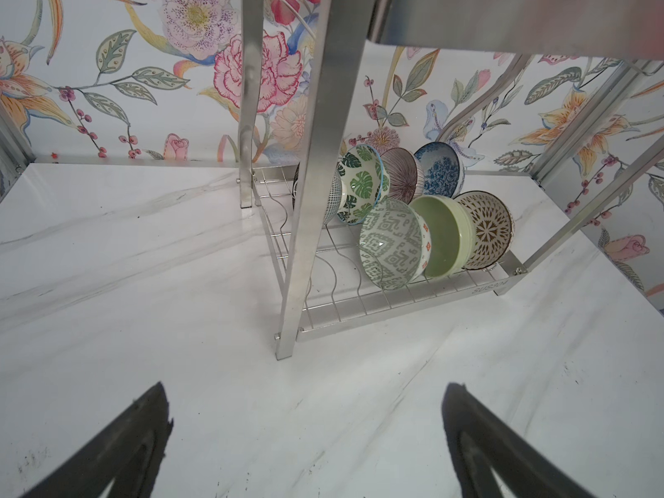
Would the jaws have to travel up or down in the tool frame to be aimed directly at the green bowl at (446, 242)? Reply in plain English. It's down in the gripper's frame.
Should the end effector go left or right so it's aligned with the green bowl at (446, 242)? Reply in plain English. Should be right.
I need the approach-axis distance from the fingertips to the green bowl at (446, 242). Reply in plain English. 27.6 cm more.
